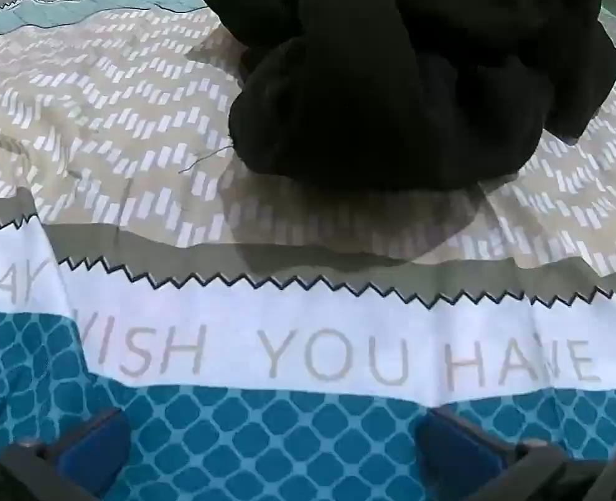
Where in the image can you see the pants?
(412, 60)

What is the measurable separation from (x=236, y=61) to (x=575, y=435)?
10.85 inches

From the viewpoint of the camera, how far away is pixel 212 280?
0.166m

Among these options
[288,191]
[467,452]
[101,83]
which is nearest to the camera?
[467,452]

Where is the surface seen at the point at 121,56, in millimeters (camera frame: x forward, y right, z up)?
(281, -126, 138)

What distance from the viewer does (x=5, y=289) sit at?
15.1 cm

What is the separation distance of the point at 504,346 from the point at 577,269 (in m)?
0.063

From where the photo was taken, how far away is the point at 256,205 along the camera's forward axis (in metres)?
0.194

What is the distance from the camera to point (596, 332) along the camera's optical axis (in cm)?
16.0

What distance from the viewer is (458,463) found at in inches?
4.22

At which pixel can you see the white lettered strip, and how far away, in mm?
[331, 351], 151 mm

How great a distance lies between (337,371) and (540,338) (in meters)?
0.081

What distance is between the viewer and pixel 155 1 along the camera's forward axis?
14.21 inches

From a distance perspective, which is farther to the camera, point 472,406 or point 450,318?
point 450,318

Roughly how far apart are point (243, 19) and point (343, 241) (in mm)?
155

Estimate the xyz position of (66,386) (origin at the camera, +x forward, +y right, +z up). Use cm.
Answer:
(12.8, -7.7, -4.2)

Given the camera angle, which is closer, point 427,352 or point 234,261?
point 427,352

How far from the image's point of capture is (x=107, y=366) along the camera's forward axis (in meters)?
0.139

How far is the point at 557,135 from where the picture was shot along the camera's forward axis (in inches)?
10.25
